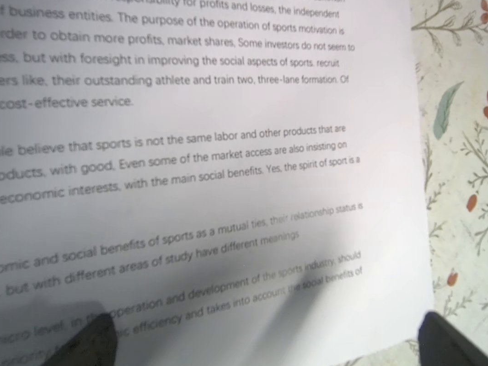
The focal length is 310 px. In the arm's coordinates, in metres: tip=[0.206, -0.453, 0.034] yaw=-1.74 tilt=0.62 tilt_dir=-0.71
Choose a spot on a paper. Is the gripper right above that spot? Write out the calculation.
Paper: at (124, 105)
Where the gripper would land: (244, 307)
Offset right in the picture ≈ -0.042 m
Offset up in the picture ≈ 0.066 m
Picture right, in the arm's axes = (cos(yaw), sin(yaw)) = (cos(-1.74), sin(-1.74)) = (-0.168, -0.986)
Picture up, in the arm's axes = (-sin(yaw), cos(yaw)) = (0.986, -0.168)
Move = offset right · picture right + offset up · picture up = -0.042 · (-0.168, -0.986) + 0.066 · (0.986, -0.168) = (0.072, 0.030) m
Target = tip + move = (0.206, -0.453) + (0.072, 0.030) = (0.278, -0.423) m
Length of the move = √(0.072² + 0.030²) = 0.078 m
Lined up (within 0.02 m)? 0.078 ≥ 0.02, so no
